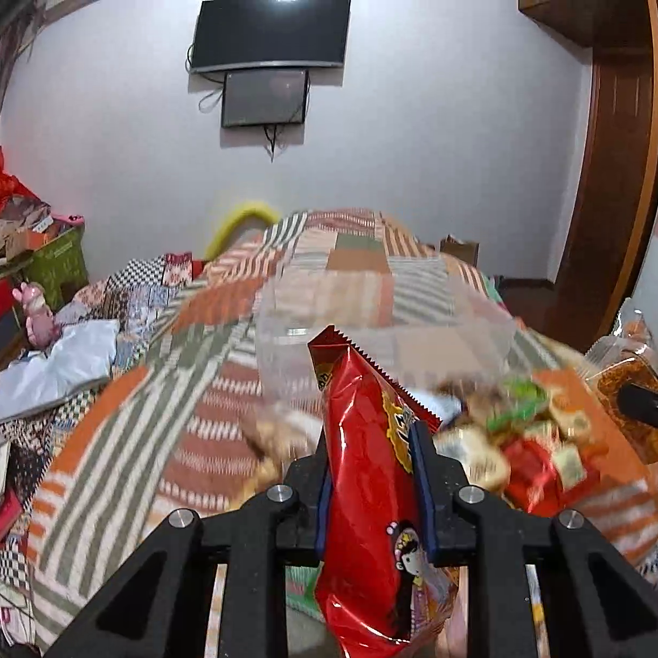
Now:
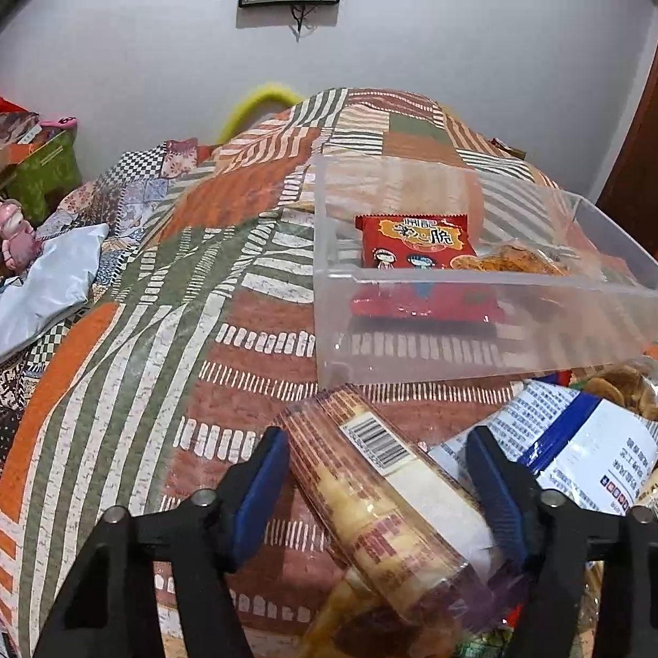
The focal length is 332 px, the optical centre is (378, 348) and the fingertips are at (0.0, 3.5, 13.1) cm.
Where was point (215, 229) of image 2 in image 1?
[210, 326]
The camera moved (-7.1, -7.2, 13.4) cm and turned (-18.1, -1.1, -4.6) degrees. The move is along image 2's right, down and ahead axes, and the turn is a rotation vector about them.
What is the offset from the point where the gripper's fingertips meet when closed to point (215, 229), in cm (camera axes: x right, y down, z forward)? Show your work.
Same point in image 1: (210, 326)
Lens distortion: too large to triangulate
Depth by eye ~ 26.7 cm
Right of the camera ~ -15.1 cm
Down from the camera ~ -11.0 cm
From the fingertips = (right, down, depth) - fingertips = (-15.1, -11.0, 26.7) - (0.0, 3.5, 13.1) = (-15.1, -14.5, 13.6) cm
Would closing now pinch that exact spot? no
